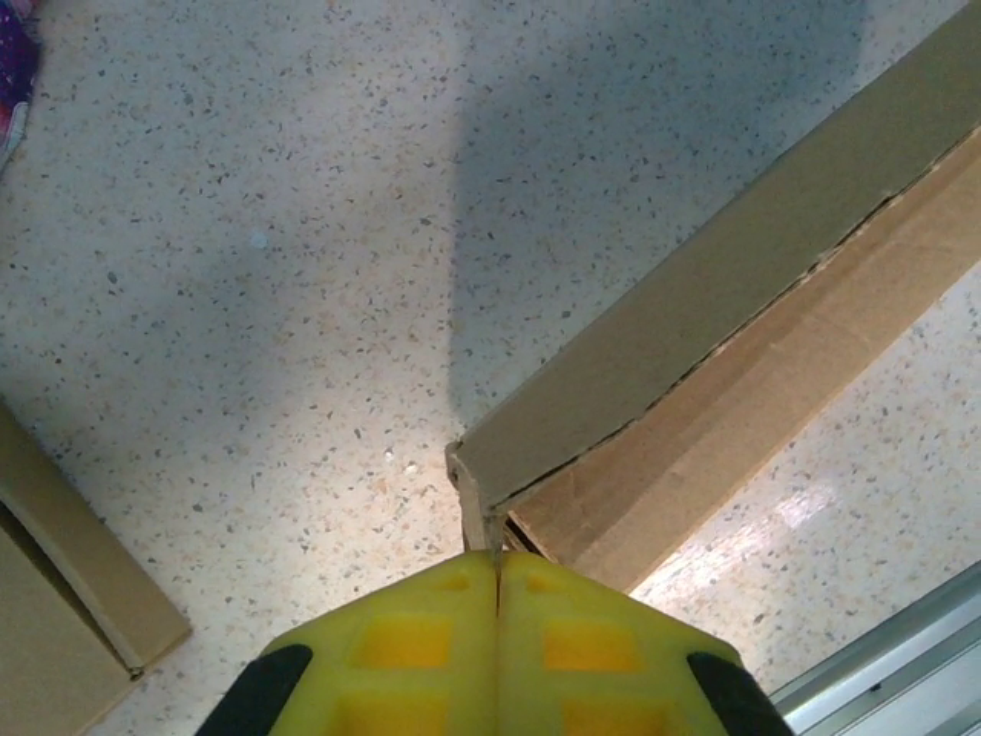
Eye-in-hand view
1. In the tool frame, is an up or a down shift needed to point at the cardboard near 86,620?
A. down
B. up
A
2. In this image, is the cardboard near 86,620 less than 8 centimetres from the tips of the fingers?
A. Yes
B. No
B
